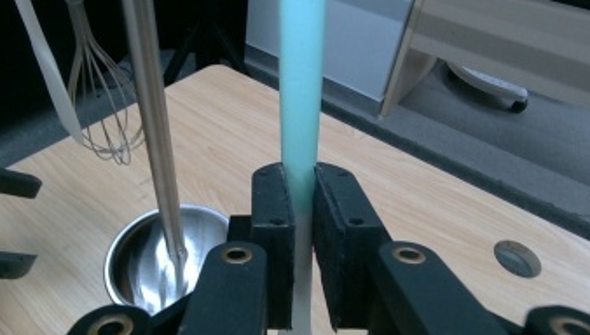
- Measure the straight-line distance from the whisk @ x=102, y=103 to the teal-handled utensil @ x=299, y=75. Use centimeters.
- About 173.5 centimeters
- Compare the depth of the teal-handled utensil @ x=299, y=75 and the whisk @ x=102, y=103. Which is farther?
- The whisk
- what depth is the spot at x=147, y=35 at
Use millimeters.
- About 221 millimeters
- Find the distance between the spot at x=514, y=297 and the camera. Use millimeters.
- About 405 millimeters
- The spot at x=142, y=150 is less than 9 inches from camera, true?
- No
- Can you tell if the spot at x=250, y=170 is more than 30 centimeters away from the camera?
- Yes
